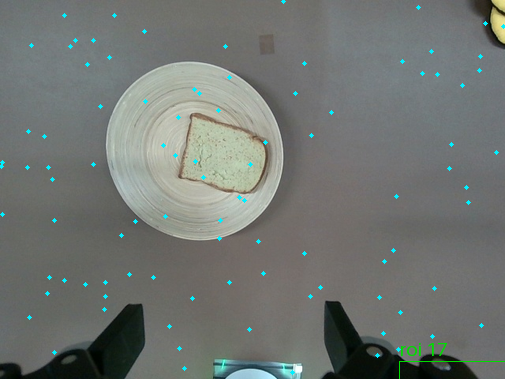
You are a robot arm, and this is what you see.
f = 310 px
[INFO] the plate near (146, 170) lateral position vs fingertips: left 18.6cm
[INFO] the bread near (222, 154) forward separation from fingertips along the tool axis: 36.5cm
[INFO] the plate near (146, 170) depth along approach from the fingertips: 39.2cm
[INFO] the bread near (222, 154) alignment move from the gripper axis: left 4.5cm, up 9.6cm
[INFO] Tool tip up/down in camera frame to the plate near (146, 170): up
